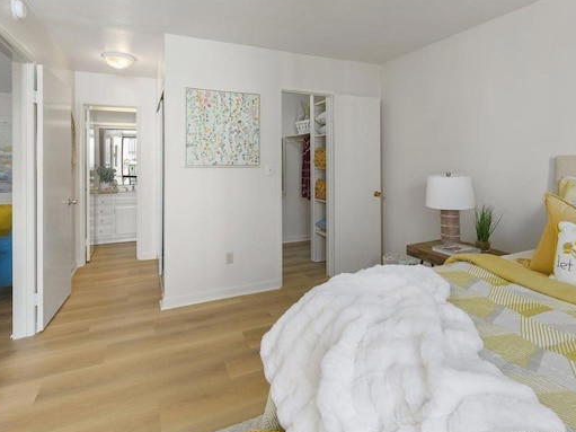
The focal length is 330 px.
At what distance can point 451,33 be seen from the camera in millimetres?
3005

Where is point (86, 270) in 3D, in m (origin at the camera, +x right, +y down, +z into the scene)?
(-2.54, 0.68, 4.12)

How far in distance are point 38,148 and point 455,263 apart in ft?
9.78

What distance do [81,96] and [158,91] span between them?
1013 millimetres

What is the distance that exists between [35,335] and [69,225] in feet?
3.85

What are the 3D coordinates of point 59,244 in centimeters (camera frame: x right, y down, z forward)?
(-203, 25, 289)

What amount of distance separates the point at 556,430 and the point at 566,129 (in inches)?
96.3

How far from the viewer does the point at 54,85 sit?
2789 mm

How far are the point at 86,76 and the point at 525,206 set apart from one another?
16.6ft

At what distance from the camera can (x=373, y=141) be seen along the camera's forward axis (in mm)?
3836

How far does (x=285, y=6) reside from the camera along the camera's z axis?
8.12 feet

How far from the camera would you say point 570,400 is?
757mm

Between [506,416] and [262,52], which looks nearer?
[506,416]

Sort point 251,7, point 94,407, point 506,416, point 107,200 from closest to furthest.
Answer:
point 506,416 < point 94,407 < point 251,7 < point 107,200

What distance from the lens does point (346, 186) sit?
376cm

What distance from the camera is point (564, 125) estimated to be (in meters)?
2.34

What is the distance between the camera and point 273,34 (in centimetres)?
298

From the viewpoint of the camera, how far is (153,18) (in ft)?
8.63

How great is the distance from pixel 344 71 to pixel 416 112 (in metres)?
0.93

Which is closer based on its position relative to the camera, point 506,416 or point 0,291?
point 506,416

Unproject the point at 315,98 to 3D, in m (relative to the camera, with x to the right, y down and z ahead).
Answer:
(0.38, -1.66, 4.68)

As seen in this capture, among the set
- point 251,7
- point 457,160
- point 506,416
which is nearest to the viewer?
point 506,416

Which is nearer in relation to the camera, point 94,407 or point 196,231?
point 94,407
